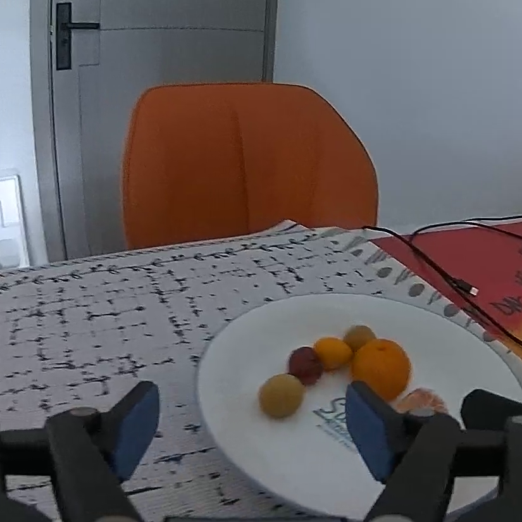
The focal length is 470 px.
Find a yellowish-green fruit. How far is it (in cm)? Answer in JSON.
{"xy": [280, 395], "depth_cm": 27.8}
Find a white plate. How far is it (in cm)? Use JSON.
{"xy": [469, 357], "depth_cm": 30.6}
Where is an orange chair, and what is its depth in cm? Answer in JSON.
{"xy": [247, 159], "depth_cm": 81.3}
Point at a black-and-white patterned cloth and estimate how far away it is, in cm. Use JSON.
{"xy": [7, 338], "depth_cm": 34.2}
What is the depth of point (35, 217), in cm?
154.0
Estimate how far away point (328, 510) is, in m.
0.190
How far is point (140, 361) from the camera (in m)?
0.328
